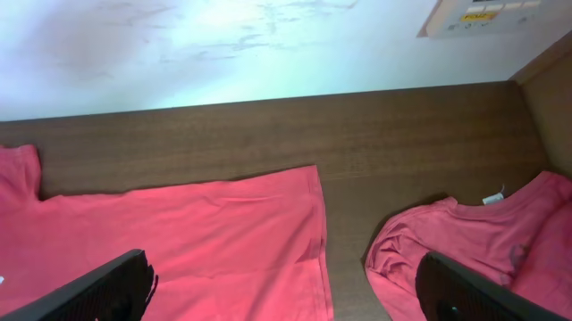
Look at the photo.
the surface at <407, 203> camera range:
17.0 in.
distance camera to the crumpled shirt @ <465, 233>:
16.3 in.
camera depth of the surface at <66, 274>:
15.6 in.
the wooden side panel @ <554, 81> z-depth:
17.4 in.
